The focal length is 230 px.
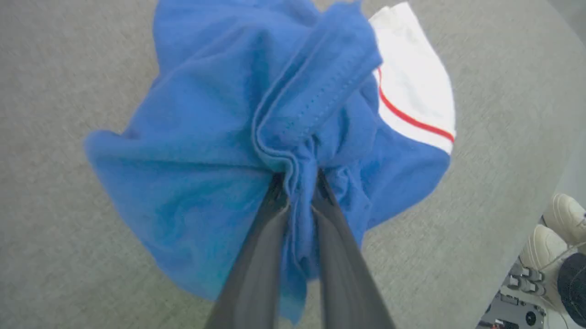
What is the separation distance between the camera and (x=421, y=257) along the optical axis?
15.5 centimetres

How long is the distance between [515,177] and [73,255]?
325 mm

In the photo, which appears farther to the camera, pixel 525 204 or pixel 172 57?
pixel 525 204

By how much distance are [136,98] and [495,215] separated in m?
0.28

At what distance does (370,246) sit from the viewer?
0.15 m

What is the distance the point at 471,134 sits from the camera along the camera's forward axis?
186mm

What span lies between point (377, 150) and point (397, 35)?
0.11 meters

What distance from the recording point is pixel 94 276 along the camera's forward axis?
0.11 meters

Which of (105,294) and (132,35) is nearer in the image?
(105,294)

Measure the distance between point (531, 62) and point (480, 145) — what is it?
0.479 feet

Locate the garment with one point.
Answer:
(206, 137)

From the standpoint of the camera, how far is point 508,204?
0.596 ft

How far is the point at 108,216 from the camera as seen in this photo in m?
0.12

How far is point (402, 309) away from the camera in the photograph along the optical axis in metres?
0.14

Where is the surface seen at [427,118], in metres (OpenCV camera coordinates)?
(0.102, -0.028, 0.165)

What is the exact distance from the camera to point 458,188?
6.79 inches

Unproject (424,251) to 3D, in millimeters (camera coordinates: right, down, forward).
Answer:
(95, 69, 156)

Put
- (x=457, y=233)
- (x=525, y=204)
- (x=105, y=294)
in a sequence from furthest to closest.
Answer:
(x=525, y=204)
(x=457, y=233)
(x=105, y=294)
